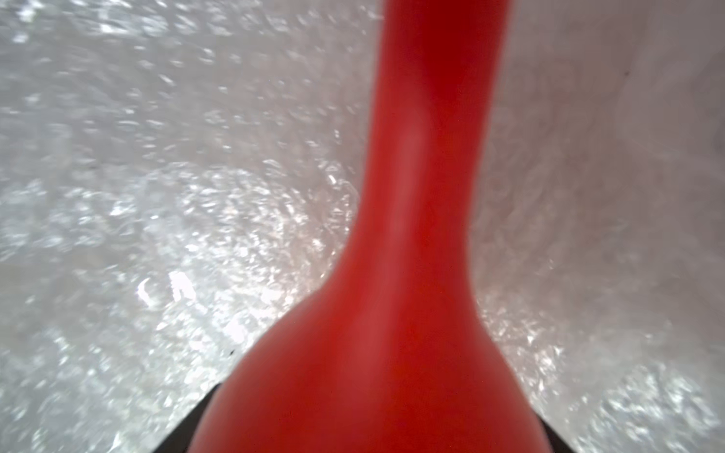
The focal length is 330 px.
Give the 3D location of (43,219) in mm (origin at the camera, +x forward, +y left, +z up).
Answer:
(143, 143, 3)

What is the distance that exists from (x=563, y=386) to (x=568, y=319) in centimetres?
2.8

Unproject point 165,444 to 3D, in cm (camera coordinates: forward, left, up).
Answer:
(7.0, 4.3, -4.4)

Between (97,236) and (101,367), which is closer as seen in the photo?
(97,236)

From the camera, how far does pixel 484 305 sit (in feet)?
0.429

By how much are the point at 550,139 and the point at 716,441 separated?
0.121 meters

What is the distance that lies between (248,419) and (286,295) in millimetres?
68

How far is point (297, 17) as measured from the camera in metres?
0.105

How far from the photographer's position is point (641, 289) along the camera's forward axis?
114 millimetres

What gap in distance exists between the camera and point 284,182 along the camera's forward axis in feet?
0.398

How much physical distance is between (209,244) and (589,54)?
144 mm

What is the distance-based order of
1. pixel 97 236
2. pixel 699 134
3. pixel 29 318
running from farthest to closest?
1. pixel 29 318
2. pixel 97 236
3. pixel 699 134

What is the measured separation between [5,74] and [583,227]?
0.739ft

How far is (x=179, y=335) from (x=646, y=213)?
7.35 inches

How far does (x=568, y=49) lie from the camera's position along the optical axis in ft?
0.318

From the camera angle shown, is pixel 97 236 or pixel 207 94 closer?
pixel 207 94

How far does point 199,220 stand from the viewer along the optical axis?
13.1cm

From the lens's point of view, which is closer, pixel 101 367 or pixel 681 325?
pixel 681 325

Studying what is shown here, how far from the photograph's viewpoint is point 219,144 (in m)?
0.121

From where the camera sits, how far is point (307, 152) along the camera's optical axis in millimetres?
117

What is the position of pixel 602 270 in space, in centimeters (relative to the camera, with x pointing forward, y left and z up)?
(11.5, -8.2, -1.4)

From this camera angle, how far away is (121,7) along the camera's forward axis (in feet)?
0.367

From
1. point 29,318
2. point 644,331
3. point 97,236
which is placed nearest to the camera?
point 644,331
